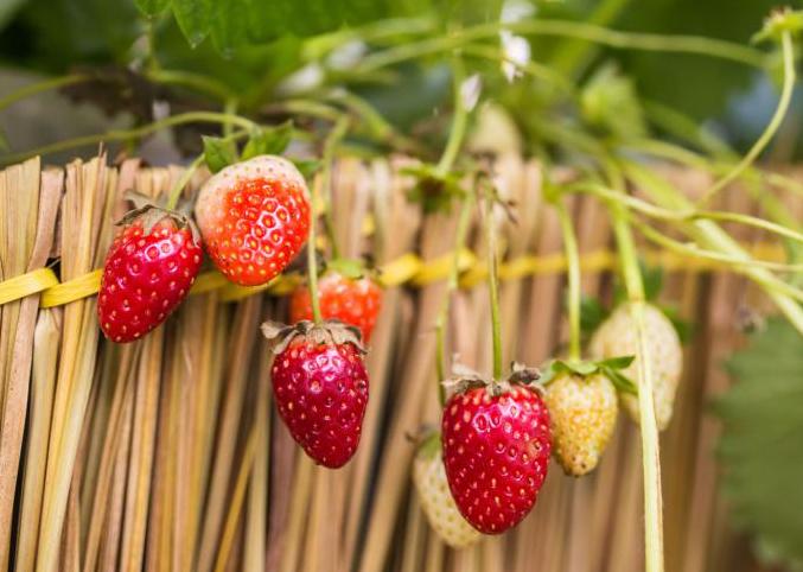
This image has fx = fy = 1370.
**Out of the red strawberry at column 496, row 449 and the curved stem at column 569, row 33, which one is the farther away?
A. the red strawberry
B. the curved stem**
B

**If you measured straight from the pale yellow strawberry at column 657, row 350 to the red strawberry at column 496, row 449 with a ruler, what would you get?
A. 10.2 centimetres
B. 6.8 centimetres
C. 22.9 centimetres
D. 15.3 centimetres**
B

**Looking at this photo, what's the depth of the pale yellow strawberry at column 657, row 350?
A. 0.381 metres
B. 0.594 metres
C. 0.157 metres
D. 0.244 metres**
A

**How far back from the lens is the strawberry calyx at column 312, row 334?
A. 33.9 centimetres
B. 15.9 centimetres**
A

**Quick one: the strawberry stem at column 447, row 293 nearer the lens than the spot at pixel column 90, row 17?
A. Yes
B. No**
A

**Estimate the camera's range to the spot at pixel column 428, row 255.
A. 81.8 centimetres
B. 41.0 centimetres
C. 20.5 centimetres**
B

